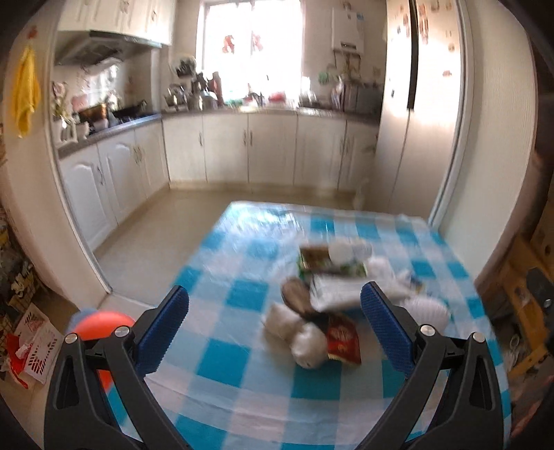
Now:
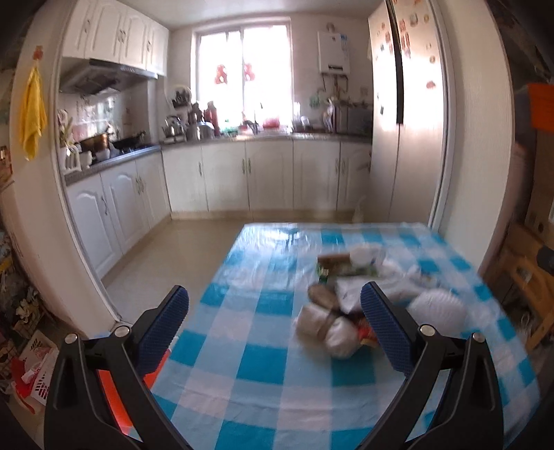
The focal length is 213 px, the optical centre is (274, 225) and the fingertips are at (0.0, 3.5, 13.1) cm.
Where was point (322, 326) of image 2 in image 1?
[291, 330]
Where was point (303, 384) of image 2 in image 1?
[261, 390]
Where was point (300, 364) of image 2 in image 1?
[261, 368]
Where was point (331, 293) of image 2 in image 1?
[305, 292]
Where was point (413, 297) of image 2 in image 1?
[400, 300]
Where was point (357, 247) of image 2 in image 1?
[340, 242]
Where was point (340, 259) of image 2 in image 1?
[322, 253]
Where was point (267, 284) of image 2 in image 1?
[243, 273]
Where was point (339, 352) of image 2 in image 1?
[303, 362]
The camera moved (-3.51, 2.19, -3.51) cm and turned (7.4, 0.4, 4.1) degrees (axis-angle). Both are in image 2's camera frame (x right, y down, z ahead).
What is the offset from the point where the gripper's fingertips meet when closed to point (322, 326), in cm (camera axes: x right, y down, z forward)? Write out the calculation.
Same point in image 1: (291, 330)
Lens distortion: noticeable, but triangulation still works here
With the camera's turn undone = (291, 330) rotated by (-7.4, -0.4, -4.1) degrees = (300, 365)
Parallax in y = 365 - 326 = 39 px
Pixels from centre = 365 - 225 = 140 px
Depth = (focal length × move down - pixels from centre × move ahead) / parallax = (213 × 2.19 - 140 × (-3.51)) / 39 = (466.47 - (-491.4)) / 39 = 957.87 / 39 = 24.6 cm
Right of the camera ≈ 6.2 cm
Down from the camera ≈ 13.0 cm
Offset = (right, down, depth) - fingertips = (6.2, 13.0, 24.6) - (0.0, 3.5, 13.1) = (6.2, 9.5, 11.5) cm
Would closing now pinch that exact spot? no
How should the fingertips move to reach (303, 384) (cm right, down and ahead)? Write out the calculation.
Same point in image 1: (261, 390)
Lens distortion: too large to triangulate
Depth by eye ≈ 19.3 cm
Right of the camera ≈ 3.4 cm
Down from the camera ≈ 18.3 cm
Offset = (right, down, depth) - fingertips = (3.4, 18.3, 19.3) - (0.0, 3.5, 13.1) = (3.4, 14.8, 6.2) cm
Would closing now pinch that exact spot? no
